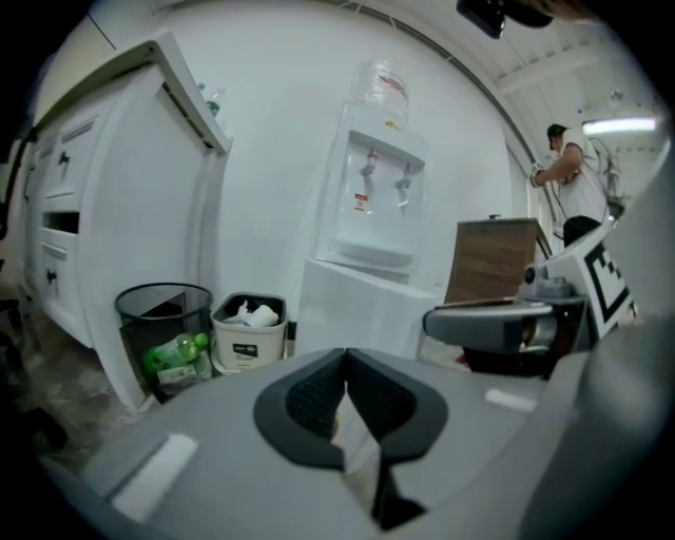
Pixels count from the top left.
In this image, the depth of the spot at <373, 195> is roughly 396mm.
In this image, the depth of the spot at <256, 284> is roughly 588mm.
In this image, the depth of the spot at <461, 325> is roughly 93mm.
In this image, the depth of the spot at <407, 264> is roughly 415mm.
In this image, the depth of the spot at <473, 227> is roughly 725mm.
In this image, the depth of the spot at <362, 157> is roughly 370mm.
The estimated depth of the spot at <353, 248> from the camera is 360mm.
The segment joining the spot at <473, 227> and the spot at <362, 157> has a length of 779mm.
